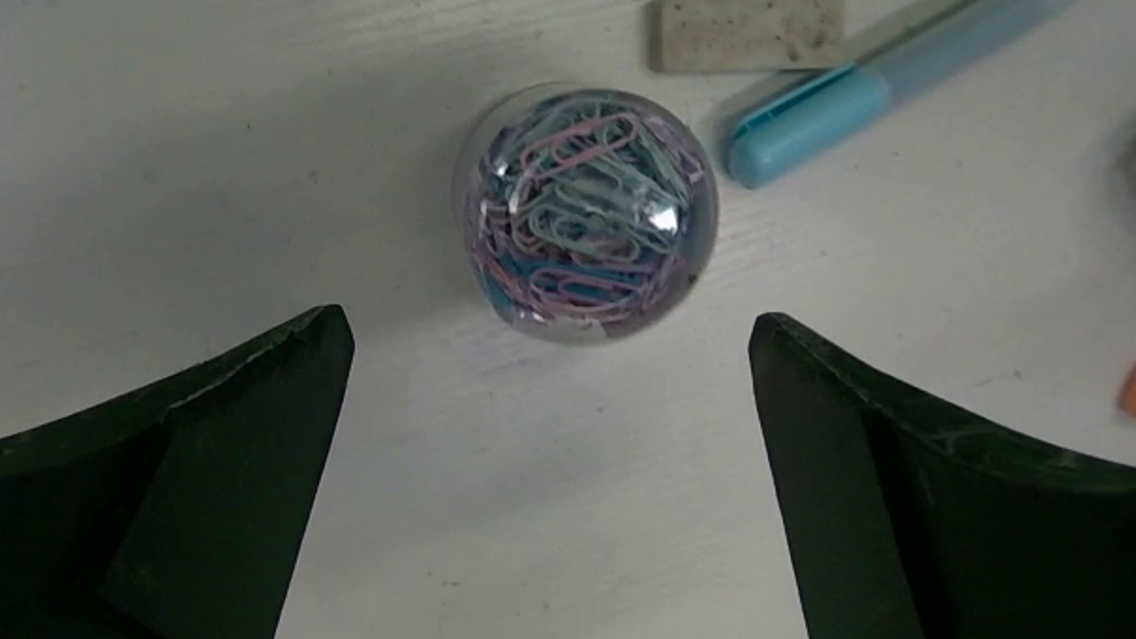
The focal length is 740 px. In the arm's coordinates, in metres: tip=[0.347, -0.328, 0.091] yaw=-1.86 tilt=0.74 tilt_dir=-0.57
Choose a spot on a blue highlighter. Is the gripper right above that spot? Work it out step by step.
Blue highlighter: pixel (832, 106)
Spot straight below the gripper: (531, 304)
Gap right in the picture ≈ 0.090 m
Gap up in the picture ≈ 0.044 m
Picture right, in the arm's axes = (cos(yaw), sin(yaw)) = (cos(-1.86), sin(-1.86)) = (-0.285, -0.958)
Picture up, in the arm's axes = (-sin(yaw), cos(yaw)) = (0.958, -0.285)
Move = gap right × picture right + gap up × picture up = 0.090 × (-0.285, -0.958) + 0.044 × (0.958, -0.285) = (0.017, -0.099) m
New position = tip + move = (0.347, -0.328) + (0.017, -0.099) = (0.364, -0.427) m
Distance to move = √(0.017² + (-0.099)²) = 0.100 m
Lined up (within 0.02 m)? 0.100 ≥ 0.02, so no
